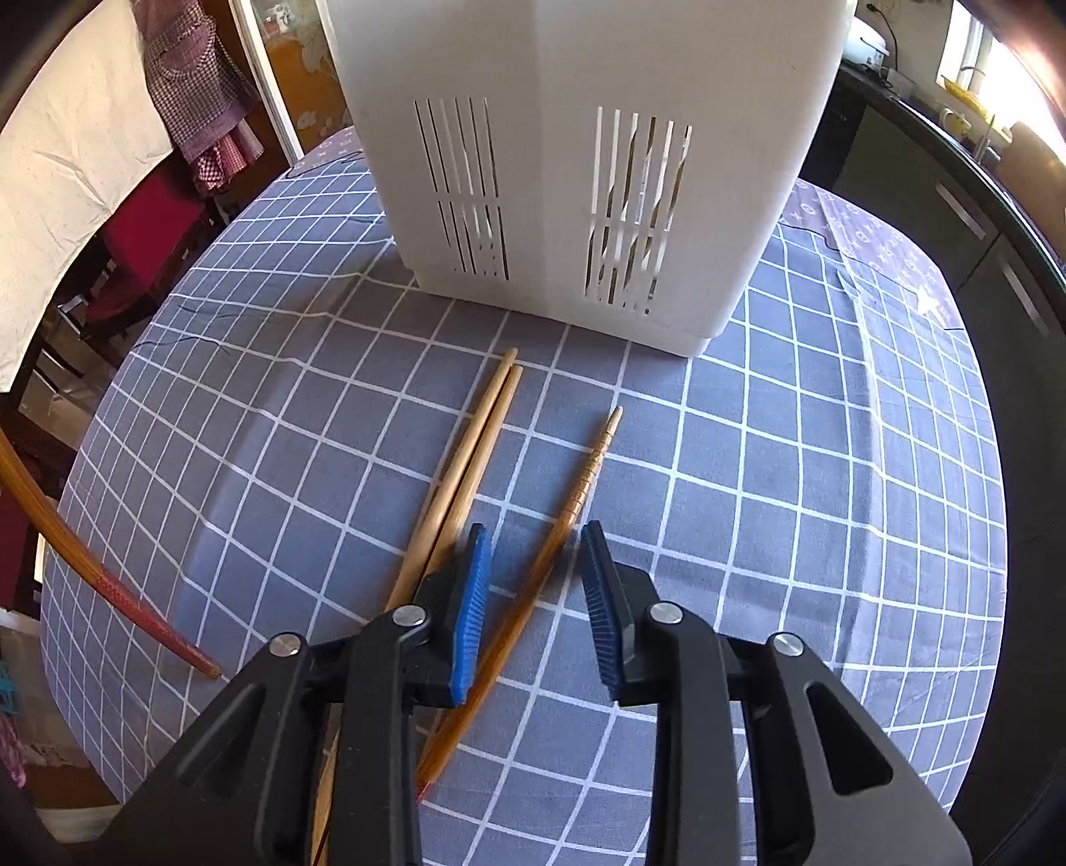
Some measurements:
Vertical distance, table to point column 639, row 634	45 millimetres.
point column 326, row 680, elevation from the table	57 millimetres.
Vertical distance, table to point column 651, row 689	52 millimetres.
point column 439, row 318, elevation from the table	0 millimetres.
